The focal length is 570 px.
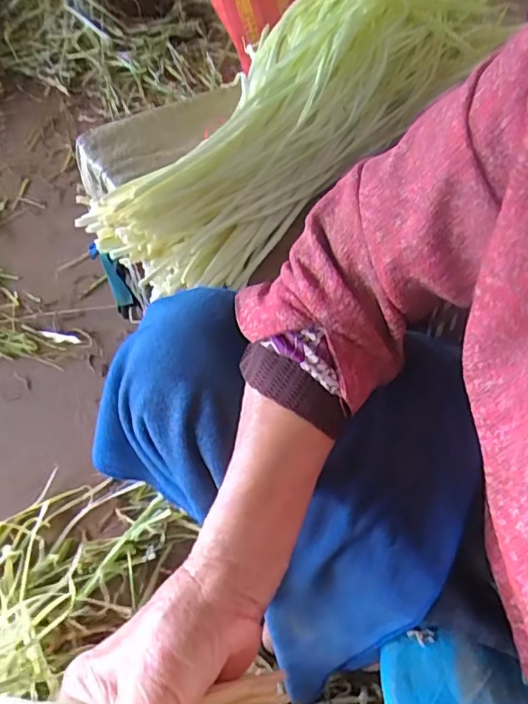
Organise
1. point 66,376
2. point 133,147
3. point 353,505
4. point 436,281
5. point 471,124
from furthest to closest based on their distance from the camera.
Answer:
point 66,376
point 133,147
point 353,505
point 436,281
point 471,124

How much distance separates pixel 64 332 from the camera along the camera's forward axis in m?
0.814

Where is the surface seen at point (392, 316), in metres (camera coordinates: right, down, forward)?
(0.071, -0.020, 0.312)

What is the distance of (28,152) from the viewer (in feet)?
3.414

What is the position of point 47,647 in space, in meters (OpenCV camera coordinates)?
(-0.217, 0.296, 0.593)

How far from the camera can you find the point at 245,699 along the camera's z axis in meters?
0.260

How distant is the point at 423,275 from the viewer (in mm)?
286

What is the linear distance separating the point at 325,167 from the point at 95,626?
1.698 ft

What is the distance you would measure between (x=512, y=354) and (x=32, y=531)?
1.911ft

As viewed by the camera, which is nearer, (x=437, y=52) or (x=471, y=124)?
(x=471, y=124)

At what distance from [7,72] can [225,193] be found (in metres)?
0.998

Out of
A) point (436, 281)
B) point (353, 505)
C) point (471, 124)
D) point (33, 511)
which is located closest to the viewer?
point (471, 124)

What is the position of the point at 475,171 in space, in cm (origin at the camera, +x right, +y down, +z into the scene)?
(9.1, -7.8, 23.9)

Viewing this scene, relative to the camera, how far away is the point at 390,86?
1.862ft

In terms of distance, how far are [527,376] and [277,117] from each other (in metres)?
0.349

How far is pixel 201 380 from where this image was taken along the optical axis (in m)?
0.336

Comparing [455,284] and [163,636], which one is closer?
[163,636]

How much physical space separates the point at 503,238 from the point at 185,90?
101.8cm

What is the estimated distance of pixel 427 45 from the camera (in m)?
0.607

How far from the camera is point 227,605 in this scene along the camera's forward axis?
263 mm

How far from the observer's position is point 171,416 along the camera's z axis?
333 mm

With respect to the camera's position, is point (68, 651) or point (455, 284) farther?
point (68, 651)

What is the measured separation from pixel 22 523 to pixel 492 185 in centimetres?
62.8
